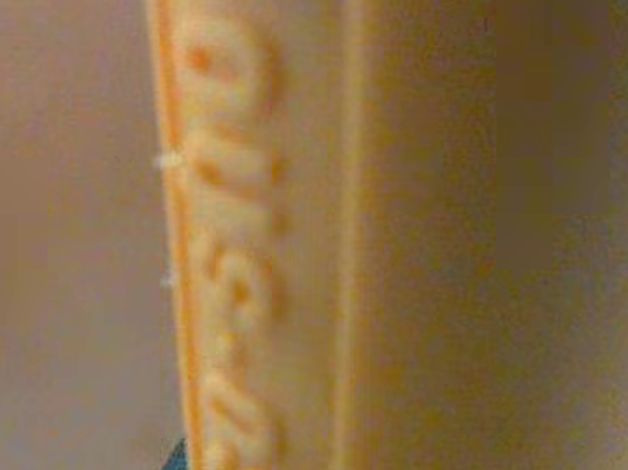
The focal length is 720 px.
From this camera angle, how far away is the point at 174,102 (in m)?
0.06

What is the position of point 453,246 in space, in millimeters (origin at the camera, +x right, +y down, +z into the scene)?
(9, 1, 46)

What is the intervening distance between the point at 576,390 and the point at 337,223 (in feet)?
0.07

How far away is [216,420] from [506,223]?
3.0 cm

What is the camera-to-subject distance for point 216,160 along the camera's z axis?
0.172 ft

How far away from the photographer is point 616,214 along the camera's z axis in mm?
45

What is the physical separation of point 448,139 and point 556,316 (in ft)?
0.05

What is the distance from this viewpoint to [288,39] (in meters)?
0.05

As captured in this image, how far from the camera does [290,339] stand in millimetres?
53

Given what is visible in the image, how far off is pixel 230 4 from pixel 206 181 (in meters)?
0.01

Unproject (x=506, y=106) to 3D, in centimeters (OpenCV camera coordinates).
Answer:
(1.1, -0.7, 4.3)

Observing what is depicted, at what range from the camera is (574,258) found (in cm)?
4.6

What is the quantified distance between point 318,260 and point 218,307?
1.1 centimetres

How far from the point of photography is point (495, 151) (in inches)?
1.73

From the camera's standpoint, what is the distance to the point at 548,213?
0.04m

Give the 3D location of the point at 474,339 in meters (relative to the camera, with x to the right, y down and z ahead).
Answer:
(0.011, 0.007, 0.048)

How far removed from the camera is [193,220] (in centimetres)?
5.6
